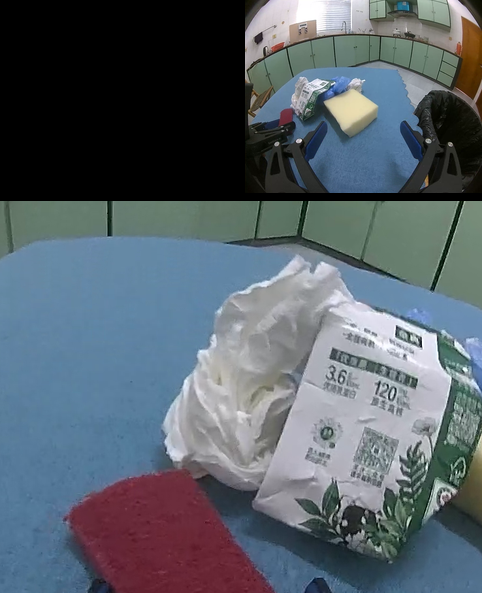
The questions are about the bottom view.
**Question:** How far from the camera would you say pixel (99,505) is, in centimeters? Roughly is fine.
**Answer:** around 12cm

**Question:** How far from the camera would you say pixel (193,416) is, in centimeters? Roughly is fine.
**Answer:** around 15cm

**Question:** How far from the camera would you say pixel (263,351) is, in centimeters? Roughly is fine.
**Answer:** around 15cm

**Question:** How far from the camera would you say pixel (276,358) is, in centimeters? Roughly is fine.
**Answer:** around 15cm

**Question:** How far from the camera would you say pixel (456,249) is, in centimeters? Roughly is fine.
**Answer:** around 178cm

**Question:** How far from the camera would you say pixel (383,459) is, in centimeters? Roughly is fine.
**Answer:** around 13cm

